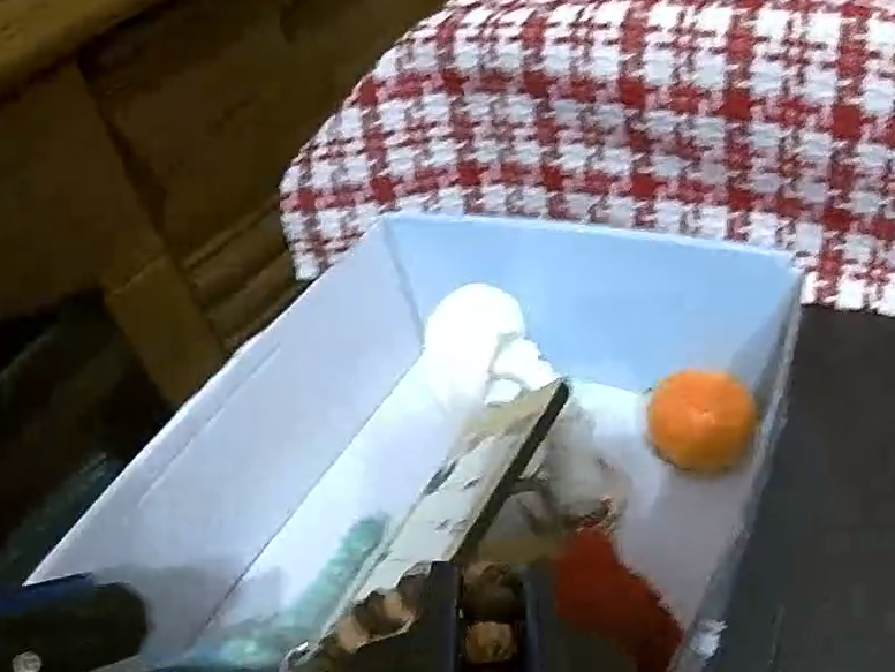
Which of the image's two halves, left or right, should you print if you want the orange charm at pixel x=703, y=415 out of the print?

left

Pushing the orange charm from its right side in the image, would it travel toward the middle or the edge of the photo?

the middle

